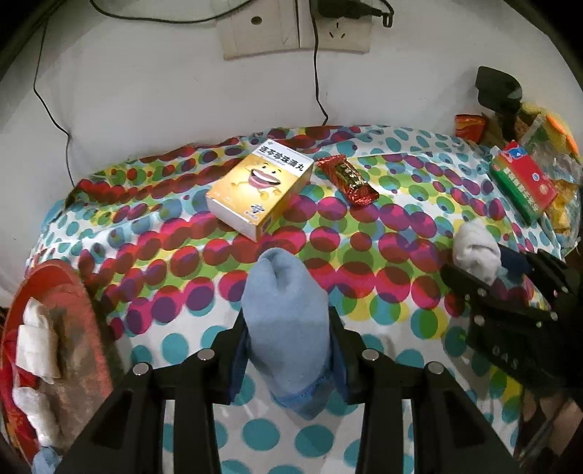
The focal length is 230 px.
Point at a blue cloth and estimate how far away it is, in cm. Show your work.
Position in the image: (284, 303)
Edge pixels: (249, 336), (329, 331)
Size in the image = sqrt((329 - 249)^2 + (336 - 331)^2) = 80 px
Physical size ≈ 3.5 cm
Distance from the camera = focal length * physical size / size in the image = 230 * 3.5 / 80 = 10.1 cm
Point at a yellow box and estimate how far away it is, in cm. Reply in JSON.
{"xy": [250, 198], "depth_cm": 16.2}
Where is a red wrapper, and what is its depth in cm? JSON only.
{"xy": [345, 177], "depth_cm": 18.9}
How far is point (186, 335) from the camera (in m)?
0.14
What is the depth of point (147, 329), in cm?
14.5
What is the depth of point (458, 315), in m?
0.13
